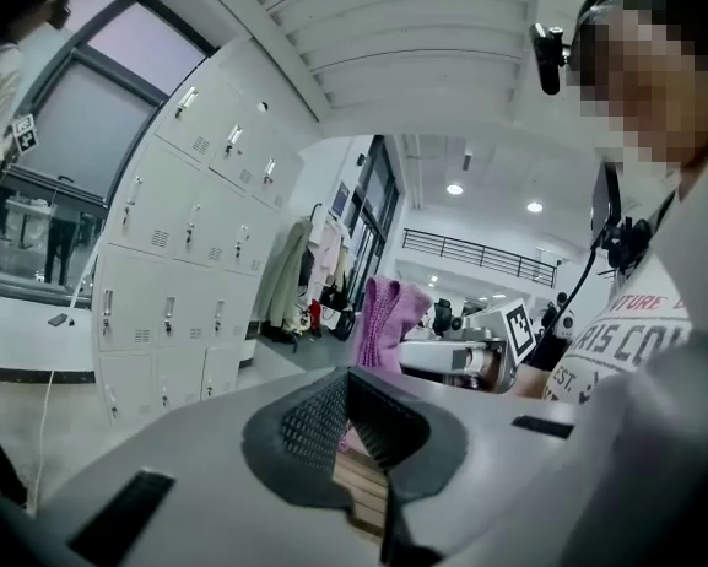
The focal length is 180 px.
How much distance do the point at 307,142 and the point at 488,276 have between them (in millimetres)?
6397

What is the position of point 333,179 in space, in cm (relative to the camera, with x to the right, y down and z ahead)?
(-28.2, -143.7, 234.0)

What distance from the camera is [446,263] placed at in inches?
232.67

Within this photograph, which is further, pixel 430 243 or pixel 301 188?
pixel 430 243

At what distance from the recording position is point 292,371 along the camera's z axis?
1.571 metres

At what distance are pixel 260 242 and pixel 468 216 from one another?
6.810m

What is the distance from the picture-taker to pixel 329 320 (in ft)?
8.837

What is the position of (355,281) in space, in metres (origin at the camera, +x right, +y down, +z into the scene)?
(0.032, -0.046, 4.651)

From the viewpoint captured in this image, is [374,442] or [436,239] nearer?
[374,442]

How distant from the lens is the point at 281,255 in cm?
167.4

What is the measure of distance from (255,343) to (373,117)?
8.588 ft

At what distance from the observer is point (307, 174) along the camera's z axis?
188.6cm

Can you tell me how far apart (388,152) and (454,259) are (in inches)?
156.58

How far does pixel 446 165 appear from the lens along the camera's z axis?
4.556 meters

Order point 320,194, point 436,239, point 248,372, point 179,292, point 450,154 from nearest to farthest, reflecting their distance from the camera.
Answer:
point 179,292 → point 248,372 → point 320,194 → point 450,154 → point 436,239

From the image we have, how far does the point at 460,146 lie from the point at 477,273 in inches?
153.72

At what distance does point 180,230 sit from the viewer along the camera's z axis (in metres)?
0.642

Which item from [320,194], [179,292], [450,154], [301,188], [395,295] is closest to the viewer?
[395,295]

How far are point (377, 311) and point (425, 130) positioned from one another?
195.8cm

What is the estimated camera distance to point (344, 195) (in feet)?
8.791

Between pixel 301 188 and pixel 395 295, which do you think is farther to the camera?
pixel 301 188

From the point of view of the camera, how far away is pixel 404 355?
16.5 cm

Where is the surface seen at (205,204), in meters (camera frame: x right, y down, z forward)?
(-0.726, -0.386, 0.711)
